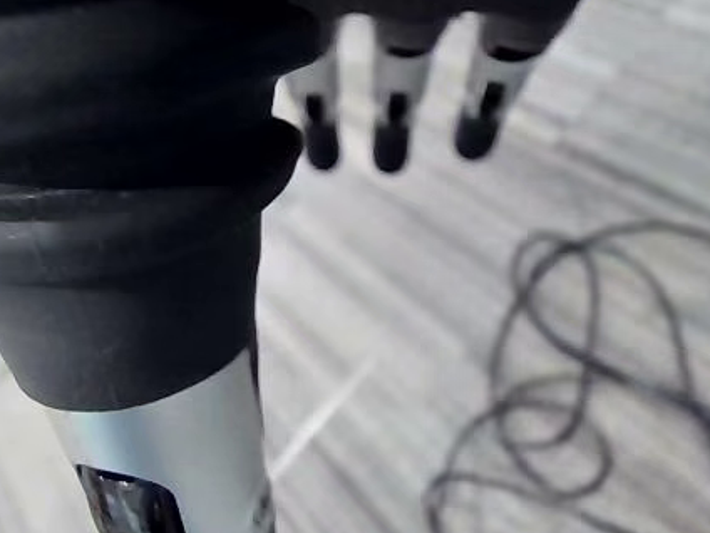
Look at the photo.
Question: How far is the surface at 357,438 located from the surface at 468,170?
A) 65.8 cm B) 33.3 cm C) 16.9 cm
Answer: B

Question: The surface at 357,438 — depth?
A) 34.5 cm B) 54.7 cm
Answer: B

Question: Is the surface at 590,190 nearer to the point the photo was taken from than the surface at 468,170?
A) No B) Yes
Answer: B

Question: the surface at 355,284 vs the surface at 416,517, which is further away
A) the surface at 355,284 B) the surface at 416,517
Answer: A

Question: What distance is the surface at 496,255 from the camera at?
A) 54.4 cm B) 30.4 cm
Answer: A

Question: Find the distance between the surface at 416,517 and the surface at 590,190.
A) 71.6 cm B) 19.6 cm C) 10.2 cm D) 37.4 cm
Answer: D

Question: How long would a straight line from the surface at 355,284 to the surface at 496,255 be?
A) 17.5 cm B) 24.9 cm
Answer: A

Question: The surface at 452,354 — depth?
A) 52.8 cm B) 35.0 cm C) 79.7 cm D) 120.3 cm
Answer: A

